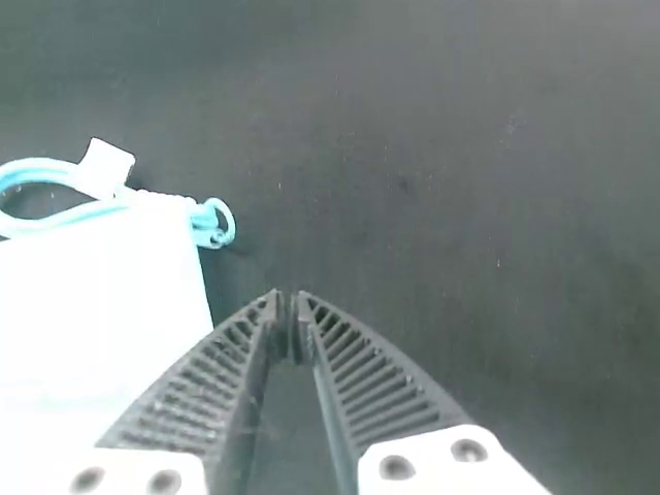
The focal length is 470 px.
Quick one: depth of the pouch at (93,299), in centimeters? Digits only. 22.2
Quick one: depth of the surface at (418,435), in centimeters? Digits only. 8.5
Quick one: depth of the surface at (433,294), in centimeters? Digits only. 23.3
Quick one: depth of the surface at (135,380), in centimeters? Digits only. 20.2
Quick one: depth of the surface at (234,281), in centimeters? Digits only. 23.9
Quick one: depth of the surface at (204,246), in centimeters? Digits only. 25.1
